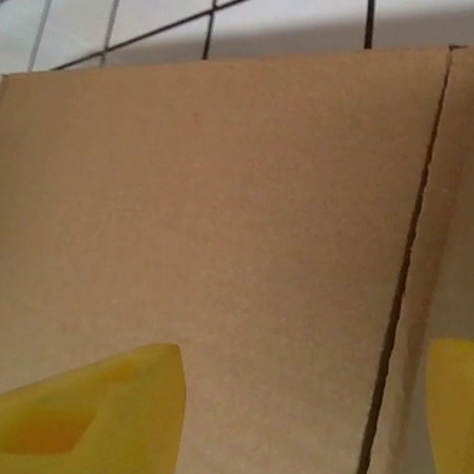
does the cardboard @ 281,218 fall within 20 cm of gripper tips Answer: yes
